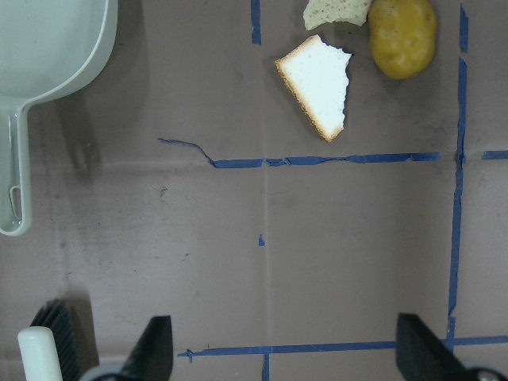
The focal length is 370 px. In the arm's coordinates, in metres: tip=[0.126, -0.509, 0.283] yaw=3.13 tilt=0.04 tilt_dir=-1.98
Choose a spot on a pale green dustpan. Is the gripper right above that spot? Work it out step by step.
Pale green dustpan: pixel (55, 41)
Where the gripper would land: (262, 220)
Offset right in the picture ≈ -0.228 m
Offset up in the picture ≈ 0.211 m
Picture right, in the arm's axes = (cos(yaw), sin(yaw)) = (cos(3.13), sin(3.13)) = (-1.000, 0.012)
Picture up, in the arm's axes = (-sin(yaw), cos(yaw)) = (-0.012, -1.000)
Move = offset right * picture right + offset up * picture up = -0.228 * (-1.000, 0.012) + 0.211 * (-0.012, -1.000) = (0.225, -0.214) m
New position = tip + move = (0.126, -0.509) + (0.225, -0.214) = (0.351, -0.723) m
Distance to move = sqrt(0.225^2 + (-0.214)^2) = 0.311 m
Lined up (within 0.02 m)? 0.311 >= 0.02, so no
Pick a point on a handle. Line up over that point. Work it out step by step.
Handle: pixel (14, 160)
Where the gripper would land: (262, 220)
Offset right in the picture ≈ -0.245 m
Offset up in the picture ≈ 0.078 m
Picture right, in the arm's axes = (cos(yaw), sin(yaw)) = (cos(3.13), sin(3.13)) = (-1.000, 0.012)
Picture up, in the arm's axes = (-sin(yaw), cos(yaw)) = (-0.012, -1.000)
Move = offset right * picture right + offset up * picture up = -0.245 * (-1.000, 0.012) + 0.078 * (-0.012, -1.000) = (0.244, -0.081) m
New position = tip + move = (0.126, -0.509) + (0.244, -0.081) = (0.370, -0.590) m
Distance to move = sqrt(0.244^2 + (-0.081)^2) = 0.257 m
Lined up to begin with (within 0.02 m)? 0.257 >= 0.02, so no
